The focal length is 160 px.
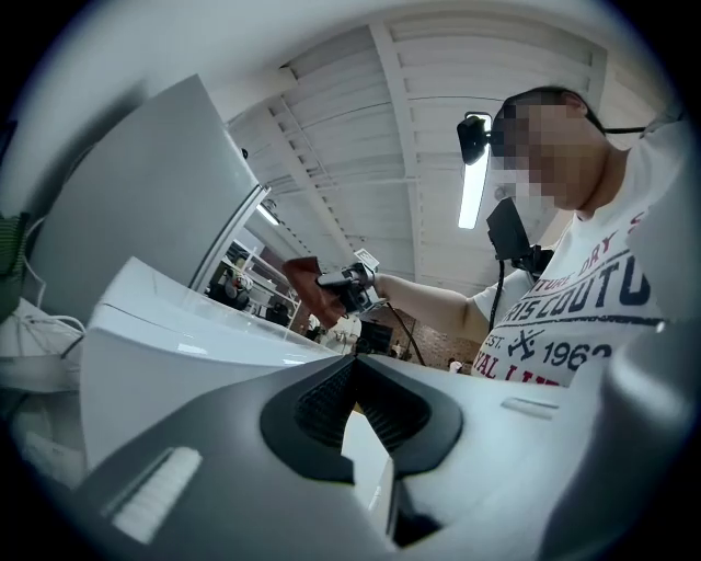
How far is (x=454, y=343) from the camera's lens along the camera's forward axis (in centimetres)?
401.4

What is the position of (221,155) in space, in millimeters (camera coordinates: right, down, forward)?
(-461, -434, 413)

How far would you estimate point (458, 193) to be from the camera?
169.4 centimetres

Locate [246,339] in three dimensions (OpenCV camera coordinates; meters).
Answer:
(-0.127, 0.075, 0.174)

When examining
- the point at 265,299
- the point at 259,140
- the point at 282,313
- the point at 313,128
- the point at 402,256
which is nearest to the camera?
the point at 313,128

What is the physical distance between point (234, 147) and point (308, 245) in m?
4.002

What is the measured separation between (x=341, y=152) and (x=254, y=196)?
1.695m

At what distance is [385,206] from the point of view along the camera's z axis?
92.91 inches

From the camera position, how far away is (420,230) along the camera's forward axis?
7.562 feet

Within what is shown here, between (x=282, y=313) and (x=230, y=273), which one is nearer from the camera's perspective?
(x=230, y=273)

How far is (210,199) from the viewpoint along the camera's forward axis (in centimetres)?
44.4

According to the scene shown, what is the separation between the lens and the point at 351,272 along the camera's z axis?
0.394m

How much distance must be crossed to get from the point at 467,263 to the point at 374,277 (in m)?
3.177

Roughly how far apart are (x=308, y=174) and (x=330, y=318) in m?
2.562

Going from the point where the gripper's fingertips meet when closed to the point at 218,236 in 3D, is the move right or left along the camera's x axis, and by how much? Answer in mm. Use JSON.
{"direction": "left", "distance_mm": 509}

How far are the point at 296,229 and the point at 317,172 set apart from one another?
1.896 meters

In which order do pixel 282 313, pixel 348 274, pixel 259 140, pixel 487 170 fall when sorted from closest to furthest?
1. pixel 348 274
2. pixel 487 170
3. pixel 259 140
4. pixel 282 313

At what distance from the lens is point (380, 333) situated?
4.481 meters

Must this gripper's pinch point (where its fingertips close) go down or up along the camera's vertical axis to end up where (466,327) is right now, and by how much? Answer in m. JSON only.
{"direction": "down", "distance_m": 0.077}

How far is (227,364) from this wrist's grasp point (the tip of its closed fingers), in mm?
101

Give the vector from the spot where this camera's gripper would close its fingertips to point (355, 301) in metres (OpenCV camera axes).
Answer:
(0.000, 0.006, 0.290)

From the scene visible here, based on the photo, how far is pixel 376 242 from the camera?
3.268 metres

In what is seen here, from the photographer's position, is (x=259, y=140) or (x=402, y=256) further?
(x=402, y=256)

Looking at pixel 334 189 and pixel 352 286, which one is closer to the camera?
pixel 352 286

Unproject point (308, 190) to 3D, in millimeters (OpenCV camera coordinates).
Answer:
(-675, -1354, 2342)

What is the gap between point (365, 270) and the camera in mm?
405

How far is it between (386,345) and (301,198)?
4067mm
